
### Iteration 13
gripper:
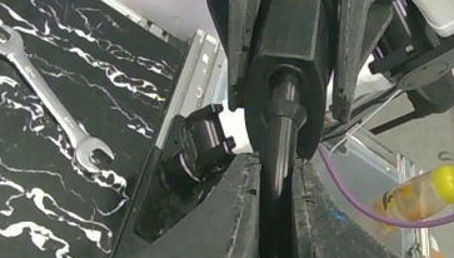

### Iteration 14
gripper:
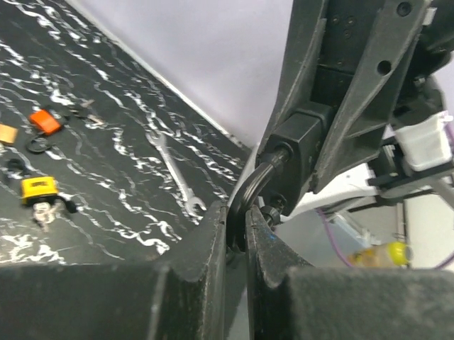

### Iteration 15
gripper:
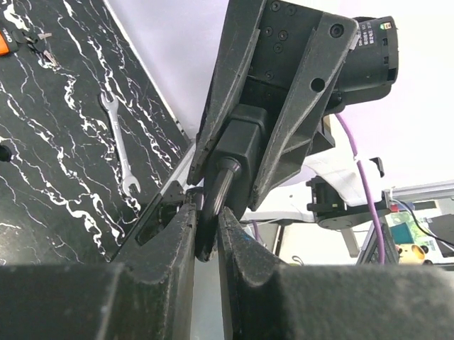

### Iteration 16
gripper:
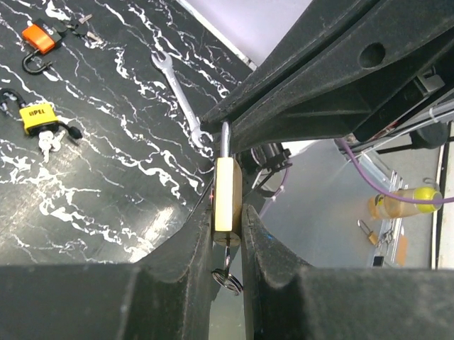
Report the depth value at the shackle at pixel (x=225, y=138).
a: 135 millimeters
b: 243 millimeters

a: 135 millimeters

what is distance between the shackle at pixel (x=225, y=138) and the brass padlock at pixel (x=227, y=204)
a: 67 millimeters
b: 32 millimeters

b: 32 millimeters

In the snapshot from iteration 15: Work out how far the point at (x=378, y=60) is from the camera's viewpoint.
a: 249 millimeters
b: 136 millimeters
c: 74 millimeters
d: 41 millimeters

a: 249 millimeters

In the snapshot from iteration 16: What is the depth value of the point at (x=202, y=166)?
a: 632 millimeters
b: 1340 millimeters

a: 632 millimeters

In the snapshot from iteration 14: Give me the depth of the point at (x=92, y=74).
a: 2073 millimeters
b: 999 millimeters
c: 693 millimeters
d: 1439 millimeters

c: 693 millimeters

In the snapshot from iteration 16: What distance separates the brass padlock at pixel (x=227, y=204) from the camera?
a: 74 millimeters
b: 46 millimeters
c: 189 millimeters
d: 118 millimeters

d: 118 millimeters

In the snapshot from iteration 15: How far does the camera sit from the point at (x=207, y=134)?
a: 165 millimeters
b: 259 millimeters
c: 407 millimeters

a: 165 millimeters

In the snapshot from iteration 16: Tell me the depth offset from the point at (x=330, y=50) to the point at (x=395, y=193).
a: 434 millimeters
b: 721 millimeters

b: 721 millimeters

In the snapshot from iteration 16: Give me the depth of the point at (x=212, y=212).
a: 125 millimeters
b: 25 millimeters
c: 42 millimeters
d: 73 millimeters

a: 125 millimeters

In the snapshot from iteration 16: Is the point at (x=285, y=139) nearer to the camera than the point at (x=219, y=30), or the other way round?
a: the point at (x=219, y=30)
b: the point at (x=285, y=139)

b: the point at (x=285, y=139)

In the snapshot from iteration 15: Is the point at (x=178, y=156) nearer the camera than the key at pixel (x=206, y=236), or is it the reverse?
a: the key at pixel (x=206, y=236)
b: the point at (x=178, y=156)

a: the key at pixel (x=206, y=236)

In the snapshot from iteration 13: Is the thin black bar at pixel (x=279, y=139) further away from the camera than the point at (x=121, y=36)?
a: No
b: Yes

a: No

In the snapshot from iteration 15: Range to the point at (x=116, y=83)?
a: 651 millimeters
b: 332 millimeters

a: 651 millimeters

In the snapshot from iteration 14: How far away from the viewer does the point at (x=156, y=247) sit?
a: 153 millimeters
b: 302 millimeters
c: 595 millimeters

c: 595 millimeters

